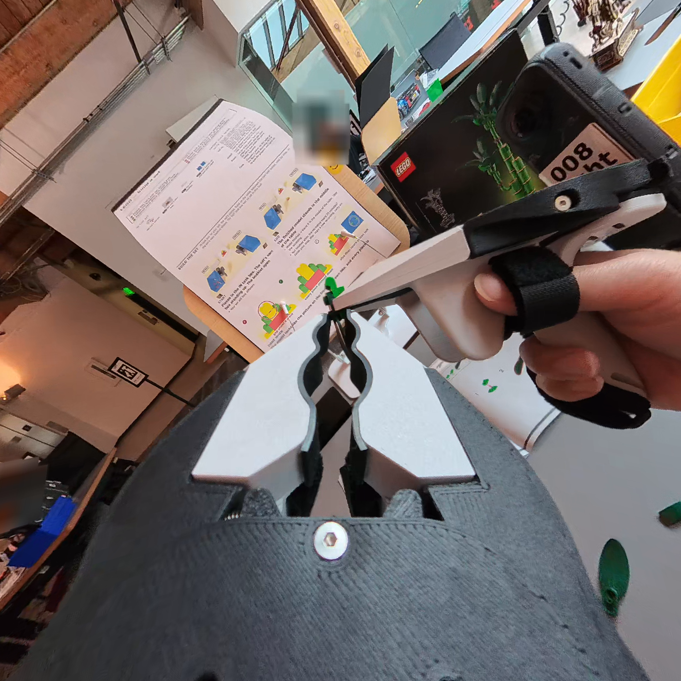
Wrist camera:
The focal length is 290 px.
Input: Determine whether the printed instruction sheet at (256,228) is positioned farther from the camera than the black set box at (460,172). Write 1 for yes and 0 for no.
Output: 1
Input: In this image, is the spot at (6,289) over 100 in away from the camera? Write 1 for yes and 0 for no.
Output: 1
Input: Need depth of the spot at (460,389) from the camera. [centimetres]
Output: About 38.1 cm.
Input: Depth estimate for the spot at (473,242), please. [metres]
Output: About 0.119 m.
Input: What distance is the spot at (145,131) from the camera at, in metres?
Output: About 3.498 m.
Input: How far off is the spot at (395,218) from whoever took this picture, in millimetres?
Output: About 476 mm.
